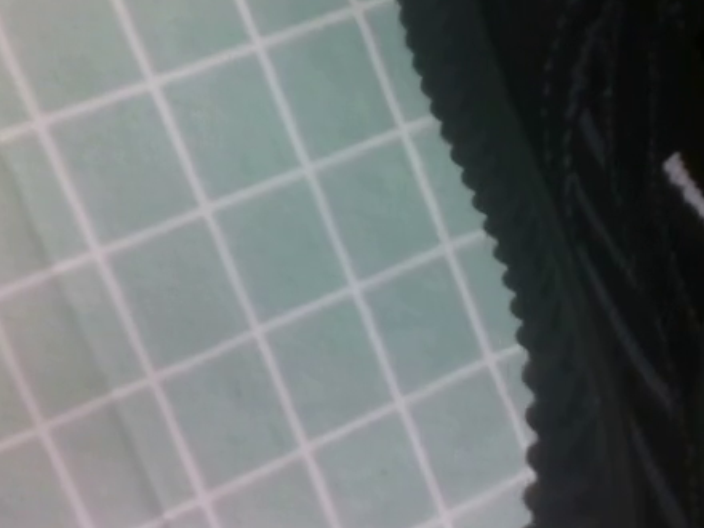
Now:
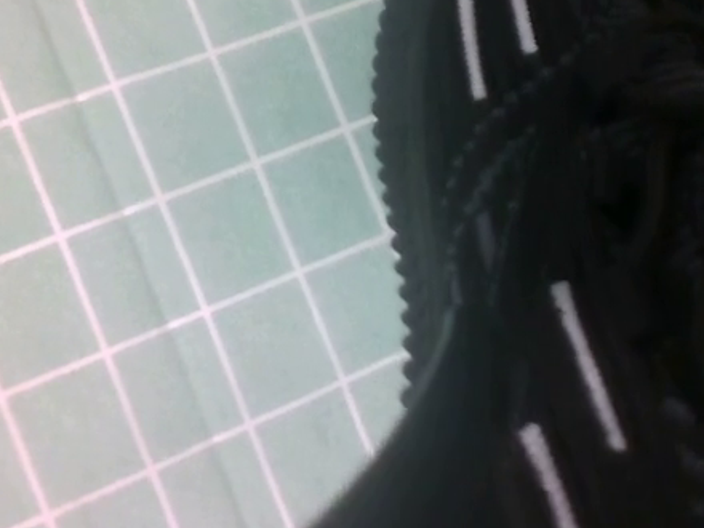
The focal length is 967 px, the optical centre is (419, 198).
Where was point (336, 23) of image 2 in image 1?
[292, 40]
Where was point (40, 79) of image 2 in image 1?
out of view
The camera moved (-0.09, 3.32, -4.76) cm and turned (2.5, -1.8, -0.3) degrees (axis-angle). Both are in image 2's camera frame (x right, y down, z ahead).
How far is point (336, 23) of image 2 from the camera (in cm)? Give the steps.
Same point in image 1: (292, 40)
Lens distortion: small
With the camera's turn undone = (292, 40) rotated by (-2.5, 1.8, 0.3) degrees = (324, 83)
Parallax in y = 83 − 23 = 60 px
Pixels from centre = 83 − 198 = -115 px
Depth = (focal length × move down − pixels from centre × move ahead) / parallax = (967 × 3.32 − (-115) × (-4.76)) / 60 = (3210.44 − 547.4) / 60 = 2663.04 / 60 = 44.4 cm
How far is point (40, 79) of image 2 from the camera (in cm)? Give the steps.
Same point in image 1: out of view, so can't triangulate
Depth ≈ 40.9 cm
